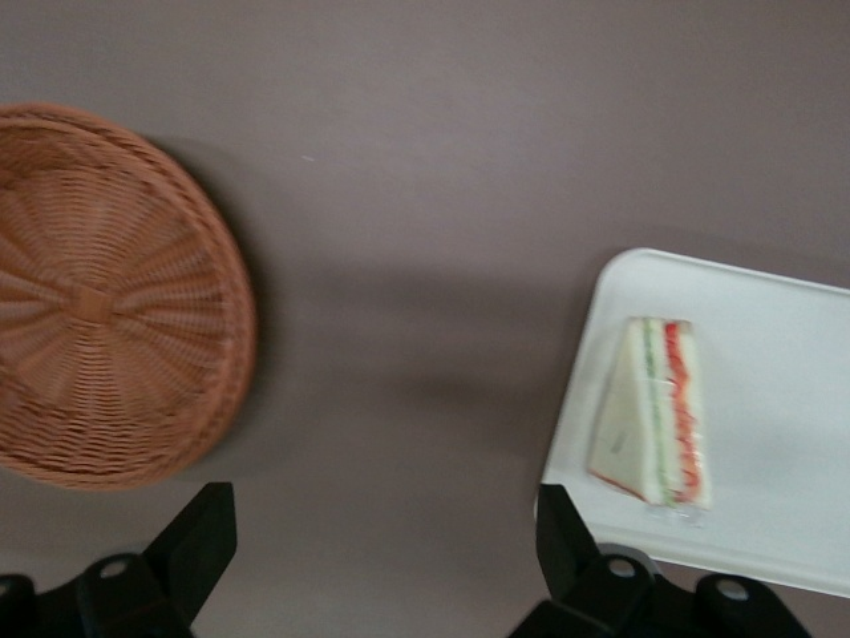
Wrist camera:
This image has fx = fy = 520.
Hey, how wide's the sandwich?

roughly 3.2in

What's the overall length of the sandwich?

roughly 5.5in

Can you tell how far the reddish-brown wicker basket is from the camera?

roughly 16.7in

